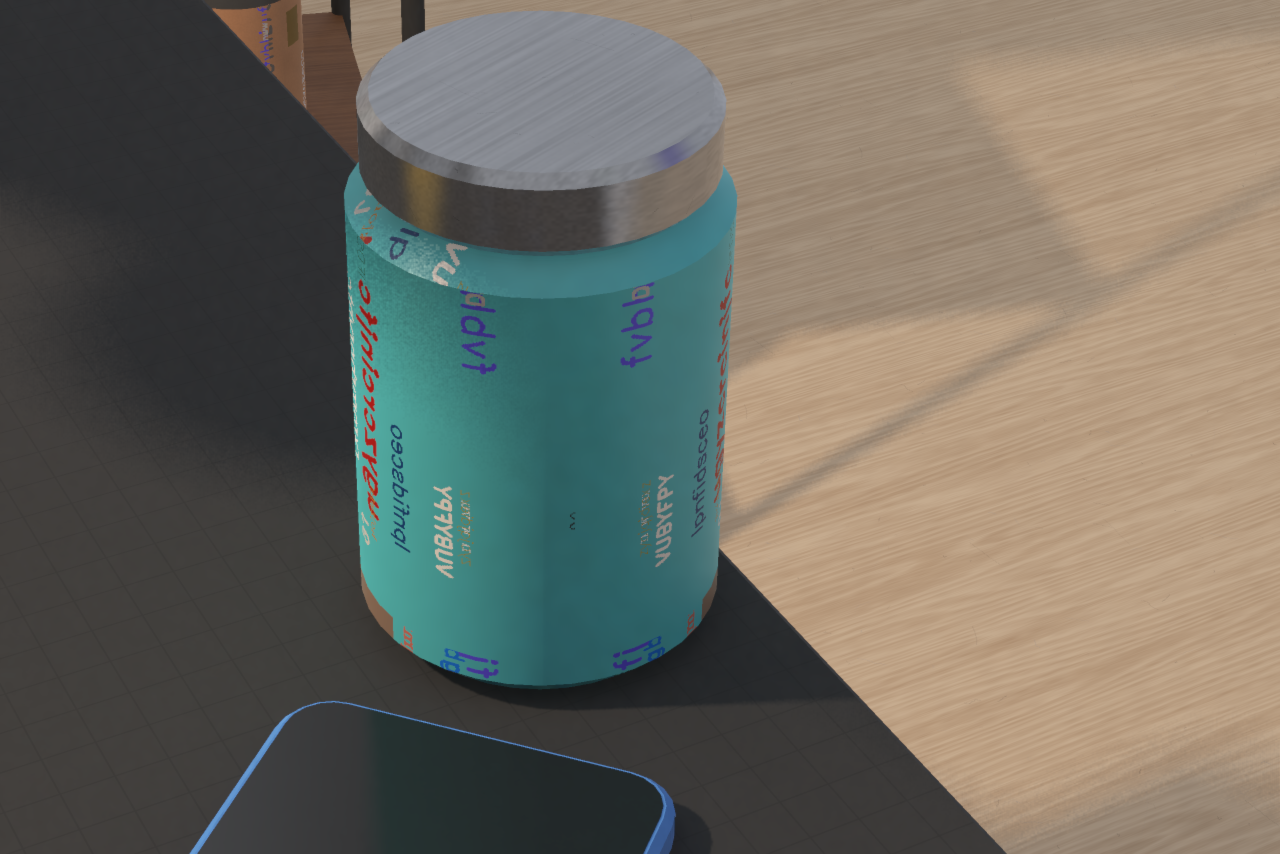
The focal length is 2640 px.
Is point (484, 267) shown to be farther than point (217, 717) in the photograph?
No

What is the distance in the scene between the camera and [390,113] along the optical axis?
0.422m

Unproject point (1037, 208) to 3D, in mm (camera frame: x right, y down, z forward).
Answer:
(285, -157, 1897)

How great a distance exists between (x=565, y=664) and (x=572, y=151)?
0.096 m

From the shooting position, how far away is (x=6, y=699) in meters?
0.463

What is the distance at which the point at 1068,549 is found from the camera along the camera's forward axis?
156.7 cm

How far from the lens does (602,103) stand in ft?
1.400

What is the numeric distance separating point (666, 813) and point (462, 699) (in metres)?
0.051

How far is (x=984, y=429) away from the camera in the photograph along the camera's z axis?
1667mm

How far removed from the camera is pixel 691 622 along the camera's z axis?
47.2 cm

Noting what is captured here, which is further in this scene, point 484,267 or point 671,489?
point 671,489

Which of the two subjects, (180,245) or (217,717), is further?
(180,245)

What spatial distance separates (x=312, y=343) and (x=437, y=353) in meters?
0.138

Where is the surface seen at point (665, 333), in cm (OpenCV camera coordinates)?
(0.4, -1.5, 42.8)

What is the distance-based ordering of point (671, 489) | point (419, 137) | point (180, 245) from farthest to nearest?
point (180, 245), point (671, 489), point (419, 137)

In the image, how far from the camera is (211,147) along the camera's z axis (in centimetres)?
62.8

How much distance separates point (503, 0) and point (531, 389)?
1.764m

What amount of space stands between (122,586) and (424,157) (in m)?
0.123

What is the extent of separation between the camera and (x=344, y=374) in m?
0.550

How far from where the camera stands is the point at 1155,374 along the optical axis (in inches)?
67.86

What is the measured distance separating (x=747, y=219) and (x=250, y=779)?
1.460 m

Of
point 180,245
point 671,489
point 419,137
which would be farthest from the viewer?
point 180,245

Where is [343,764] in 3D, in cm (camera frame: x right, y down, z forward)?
(-4.9, 5.6, 44.0)
